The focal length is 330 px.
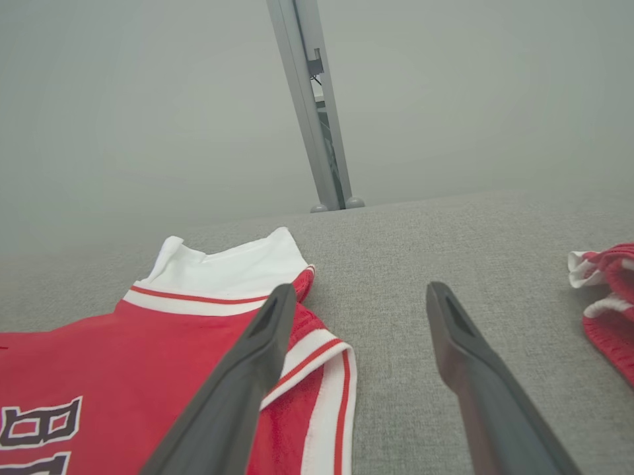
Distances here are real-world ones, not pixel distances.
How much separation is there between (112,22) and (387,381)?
0.684 m

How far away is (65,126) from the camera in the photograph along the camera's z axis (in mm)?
675

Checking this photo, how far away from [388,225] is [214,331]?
0.590ft

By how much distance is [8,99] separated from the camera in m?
0.662

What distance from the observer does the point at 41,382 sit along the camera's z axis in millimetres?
211

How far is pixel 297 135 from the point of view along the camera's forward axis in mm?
612

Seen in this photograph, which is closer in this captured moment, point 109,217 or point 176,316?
point 176,316

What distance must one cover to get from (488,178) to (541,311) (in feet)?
1.575

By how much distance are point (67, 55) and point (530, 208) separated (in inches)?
29.52

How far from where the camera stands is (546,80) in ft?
1.621

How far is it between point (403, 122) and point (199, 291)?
1.536 ft

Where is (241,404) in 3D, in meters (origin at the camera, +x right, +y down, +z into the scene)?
(-0.016, 0.035, 0.068)

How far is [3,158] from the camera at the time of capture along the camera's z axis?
0.732m

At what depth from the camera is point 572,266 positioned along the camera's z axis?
0.195 meters

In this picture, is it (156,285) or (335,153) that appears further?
(335,153)

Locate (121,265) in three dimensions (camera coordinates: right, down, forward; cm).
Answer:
(-19.6, 2.9, 35.0)

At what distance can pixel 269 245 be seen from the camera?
0.291 m

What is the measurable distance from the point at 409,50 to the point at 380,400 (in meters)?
0.533

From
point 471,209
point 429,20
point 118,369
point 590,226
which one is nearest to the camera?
point 118,369

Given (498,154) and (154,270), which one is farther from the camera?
(498,154)

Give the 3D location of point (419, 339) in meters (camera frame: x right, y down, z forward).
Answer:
(0.059, 0.059, 0.181)

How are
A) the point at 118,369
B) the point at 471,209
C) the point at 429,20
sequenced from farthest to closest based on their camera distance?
the point at 429,20
the point at 471,209
the point at 118,369

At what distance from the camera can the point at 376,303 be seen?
0.703 feet
